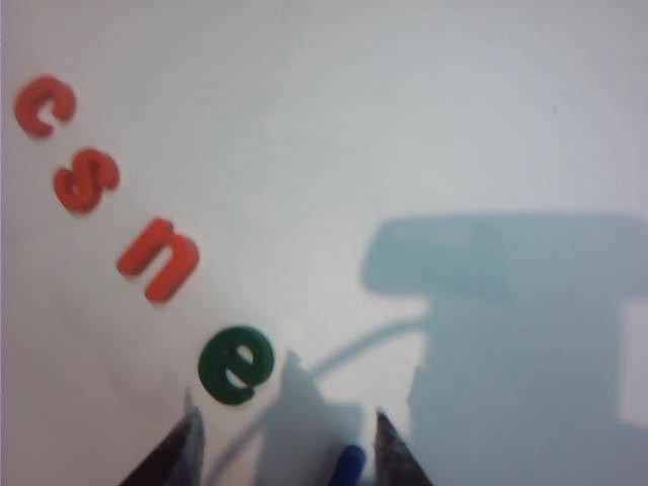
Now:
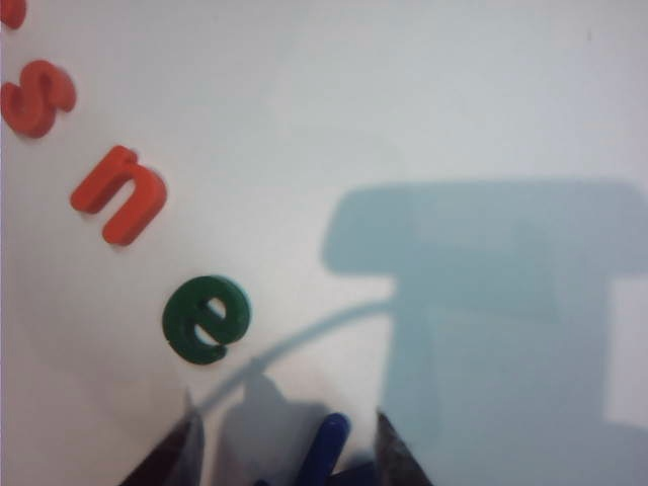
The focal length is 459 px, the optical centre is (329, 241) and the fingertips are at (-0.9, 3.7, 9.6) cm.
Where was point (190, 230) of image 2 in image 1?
[220, 286]
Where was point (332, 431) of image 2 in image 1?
[349, 462]
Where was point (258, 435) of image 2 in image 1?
[284, 467]
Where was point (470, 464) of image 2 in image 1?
out of view
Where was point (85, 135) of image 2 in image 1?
[128, 209]
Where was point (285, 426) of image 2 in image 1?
[307, 460]
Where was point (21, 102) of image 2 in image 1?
[73, 185]
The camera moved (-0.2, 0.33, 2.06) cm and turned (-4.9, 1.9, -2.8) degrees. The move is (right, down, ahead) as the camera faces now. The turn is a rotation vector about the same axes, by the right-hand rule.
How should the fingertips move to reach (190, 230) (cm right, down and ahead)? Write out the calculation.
Same point in image 1: (220, 286)
Lens distortion: small
With the camera's turn undone = (220, 286) rotated by (4.9, -1.9, 2.8) degrees = (203, 241)
Parallax in x = 203 − 190 = 13 px
Pixels from centre = 203 − 329 = -126 px
Depth = (focal length × move right − pixels from centre × move ahead) / parallax = (459 × (-0.2) − (-126) × 2.06) / 13 = (-91.8 − (-259.56)) / 13 = 167.76 / 13 = 12.9 cm
Right of the camera = (x − centre x) × depth / focal length = (190 − 329) × 12.9 / 459 = -3.9 cm
Down from the camera = (y − centre y) × depth / focal length = (230 − 241) × 12.9 / 459 = -0.3 cm
From the fingertips = (right, down, depth) − fingertips = (-3.9, -0.3, 12.9) − (-0.9, 3.7, 9.6) = (-3.0, -4.0, 3.3) cm
Between the fingers? no
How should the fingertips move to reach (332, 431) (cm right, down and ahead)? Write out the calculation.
Same point in image 1: (349, 462)
Lens distortion: small, but there's too little parallax to triangulate reliably
Depth by eye ≈ 11.9 cm
Right of the camera = (x − centre x) × depth / focal length = (332 − 329) × 11.9 / 459 = 0.1 cm
Down from the camera = (y − centre y) × depth / focal length = (431 − 241) × 11.9 / 459 = 4.9 cm
From the fingertips = (right, down, depth) − fingertips = (0.1, 4.9, 11.9) − (-0.9, 3.7, 9.6) = (1.0, 1.2, 2.3) cm
Between the fingers? no
